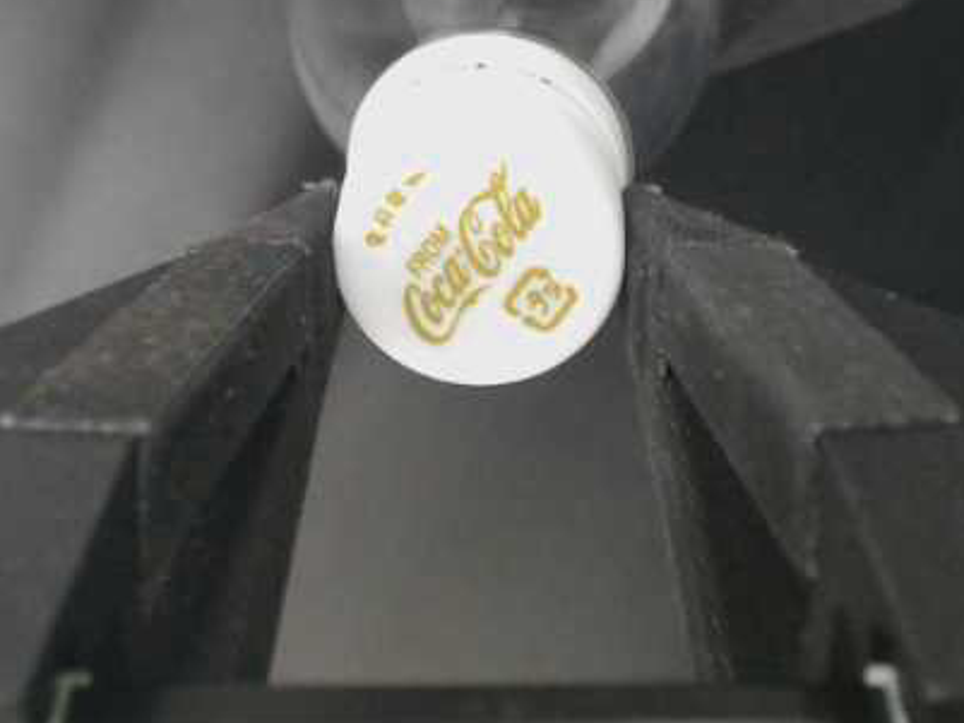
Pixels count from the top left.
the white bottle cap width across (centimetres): 2.8
